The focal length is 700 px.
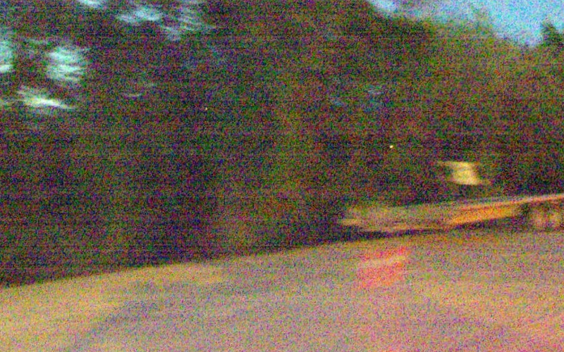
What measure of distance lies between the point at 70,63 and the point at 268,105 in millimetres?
3659

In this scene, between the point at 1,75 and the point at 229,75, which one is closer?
the point at 1,75

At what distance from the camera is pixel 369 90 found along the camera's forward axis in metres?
16.0

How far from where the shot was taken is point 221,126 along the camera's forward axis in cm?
1342

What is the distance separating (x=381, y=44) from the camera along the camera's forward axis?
14615 mm

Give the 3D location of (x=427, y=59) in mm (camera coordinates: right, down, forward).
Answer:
(2795, -2230, 14607)

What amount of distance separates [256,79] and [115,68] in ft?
8.60

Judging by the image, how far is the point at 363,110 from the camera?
16445mm

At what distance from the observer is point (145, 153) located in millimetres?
13520

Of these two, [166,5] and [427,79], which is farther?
[427,79]

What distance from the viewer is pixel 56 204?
12824mm

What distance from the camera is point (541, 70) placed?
20910 mm

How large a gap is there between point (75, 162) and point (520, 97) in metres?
11.9

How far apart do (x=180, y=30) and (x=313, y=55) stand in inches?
104

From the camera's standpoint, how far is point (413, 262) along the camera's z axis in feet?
33.6

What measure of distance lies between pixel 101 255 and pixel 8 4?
15.8 ft

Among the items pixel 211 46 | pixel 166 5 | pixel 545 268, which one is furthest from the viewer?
pixel 211 46

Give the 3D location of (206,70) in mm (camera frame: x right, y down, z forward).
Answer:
(-1646, -2250, 15432)

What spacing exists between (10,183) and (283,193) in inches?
212

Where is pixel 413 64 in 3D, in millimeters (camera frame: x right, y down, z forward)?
(2543, -2151, 14664)

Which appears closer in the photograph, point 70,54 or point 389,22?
point 70,54

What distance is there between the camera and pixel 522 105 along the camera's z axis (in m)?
20.5

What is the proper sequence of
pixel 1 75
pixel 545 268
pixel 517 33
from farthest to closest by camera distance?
1. pixel 517 33
2. pixel 1 75
3. pixel 545 268
